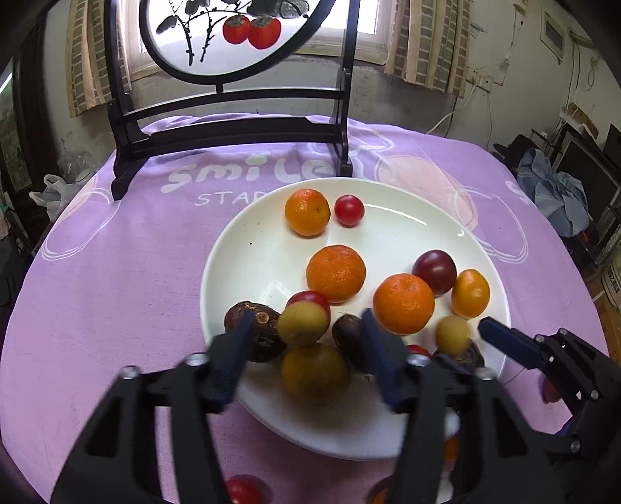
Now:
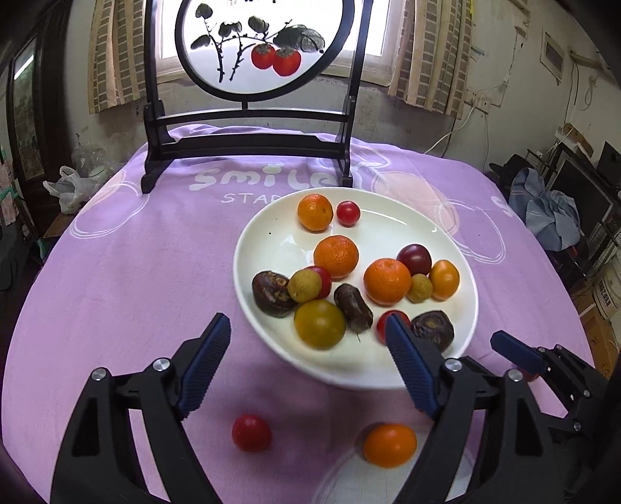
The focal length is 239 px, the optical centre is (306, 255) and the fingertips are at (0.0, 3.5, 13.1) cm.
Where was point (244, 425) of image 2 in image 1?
[232, 491]
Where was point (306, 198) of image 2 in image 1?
[295, 195]
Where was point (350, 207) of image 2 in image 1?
[351, 203]
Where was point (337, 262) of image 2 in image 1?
[337, 285]
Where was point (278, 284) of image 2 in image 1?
[258, 322]
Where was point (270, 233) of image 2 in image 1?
[251, 244]
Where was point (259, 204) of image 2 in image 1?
[239, 204]
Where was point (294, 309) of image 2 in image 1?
[281, 356]
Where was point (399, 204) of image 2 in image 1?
[411, 196]
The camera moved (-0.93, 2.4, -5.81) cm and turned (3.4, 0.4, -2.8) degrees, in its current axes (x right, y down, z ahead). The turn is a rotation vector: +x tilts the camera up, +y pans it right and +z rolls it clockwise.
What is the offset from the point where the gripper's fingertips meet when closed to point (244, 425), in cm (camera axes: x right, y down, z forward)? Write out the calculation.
Same point in image 1: (232, 491)
Lens distortion: too large to triangulate
Estimated depth ≈ 12.9 cm
Right of the camera ≈ -4.2 cm
Down from the camera ≈ 11.6 cm
Offset = (right, down, depth) − fingertips = (-4.2, 11.6, 12.9) − (0.0, 3.5, 13.1) = (-4.2, 8.1, -0.2) cm
Is that point where the fingertips would close? no
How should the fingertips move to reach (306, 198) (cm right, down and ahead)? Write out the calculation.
Same point in image 1: (295, 195)
Lens distortion: small
Corrected for the turn = (295, 195) rotated by (-3.4, -0.4, 2.8) degrees = (296, 209)
Shift in y = 209 − 198 = 11 px
Pixels from centre = 209 − 255 = -46 px
Depth = (focal length × move down − pixels from centre × move ahead) / shift = (239 × 2.4 − (-46) × (-5.81)) / 11 = (573.6 − 267.26) / 11 = 306.34 / 11 = 27.8 cm
Right of the camera = (x − centre x) × depth / focal length = (306 − 306) × 27.8 / 239 = 0.0 cm
Down from the camera = (y − centre y) × depth / focal length = (198 − 255) × 27.8 / 239 = -6.6 cm
Offset = (right, down, depth) − fingertips = (0.0, -6.6, 27.8) − (0.0, 3.5, 13.1) = (0.0, -10.1, 14.7) cm
Is that point where the fingertips would close? no
